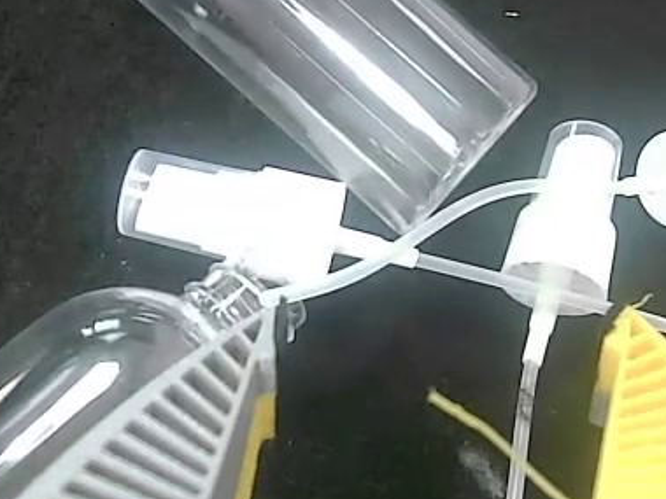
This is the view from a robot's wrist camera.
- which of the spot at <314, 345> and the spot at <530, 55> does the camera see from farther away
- the spot at <530, 55>
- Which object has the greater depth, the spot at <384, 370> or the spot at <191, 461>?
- the spot at <384, 370>
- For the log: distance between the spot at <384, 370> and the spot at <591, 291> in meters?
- 0.047 meters
